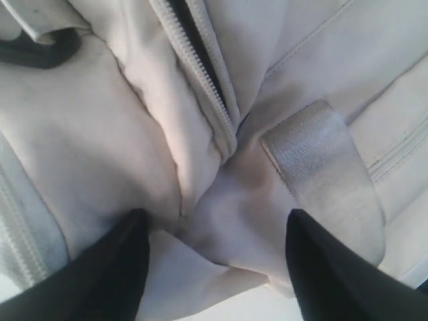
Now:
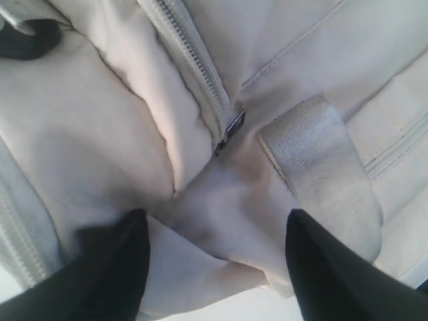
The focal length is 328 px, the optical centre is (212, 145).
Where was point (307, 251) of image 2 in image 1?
on the gripper
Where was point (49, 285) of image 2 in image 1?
on the gripper
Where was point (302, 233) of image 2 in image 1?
on the gripper
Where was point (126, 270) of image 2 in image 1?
on the gripper
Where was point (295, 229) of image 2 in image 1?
on the gripper
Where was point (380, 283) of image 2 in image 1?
on the gripper
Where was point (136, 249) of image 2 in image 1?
on the gripper
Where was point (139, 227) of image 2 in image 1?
on the gripper
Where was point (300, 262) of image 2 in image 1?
on the gripper
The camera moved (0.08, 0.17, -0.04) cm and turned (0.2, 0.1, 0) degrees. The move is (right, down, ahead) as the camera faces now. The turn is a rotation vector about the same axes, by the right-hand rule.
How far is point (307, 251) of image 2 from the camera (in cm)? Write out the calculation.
In image 1: it moves with the camera, so can't triangulate
Depth by eye: about 9.9 cm
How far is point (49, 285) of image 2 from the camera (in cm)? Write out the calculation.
In image 1: it moves with the camera, so can't triangulate
Depth by eye: about 7.2 cm
